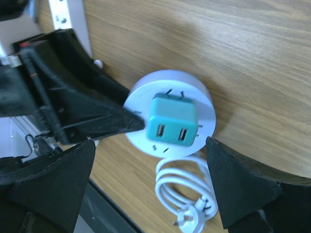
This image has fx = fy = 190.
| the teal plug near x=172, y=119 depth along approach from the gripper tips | 17mm |
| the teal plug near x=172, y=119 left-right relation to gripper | Right |
